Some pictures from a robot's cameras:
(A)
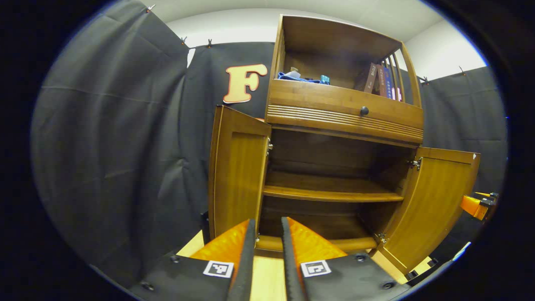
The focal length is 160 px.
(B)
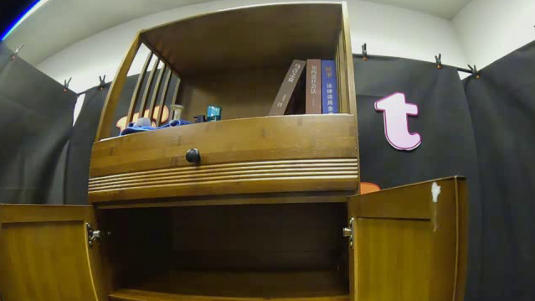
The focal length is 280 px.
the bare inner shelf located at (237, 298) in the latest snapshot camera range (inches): 19.1
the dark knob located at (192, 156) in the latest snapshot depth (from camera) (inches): 18.5
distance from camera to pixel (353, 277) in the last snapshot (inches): 15.4
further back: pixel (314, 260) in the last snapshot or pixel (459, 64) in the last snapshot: pixel (459, 64) in the last snapshot
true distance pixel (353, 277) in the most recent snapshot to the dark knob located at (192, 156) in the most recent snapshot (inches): 14.7
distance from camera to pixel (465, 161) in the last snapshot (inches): 38.6
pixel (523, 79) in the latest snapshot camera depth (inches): 29.8
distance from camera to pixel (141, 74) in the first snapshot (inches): 21.6
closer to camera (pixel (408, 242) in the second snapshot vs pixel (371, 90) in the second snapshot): pixel (408, 242) in the second snapshot
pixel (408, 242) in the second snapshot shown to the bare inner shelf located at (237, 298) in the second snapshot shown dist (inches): 16.7
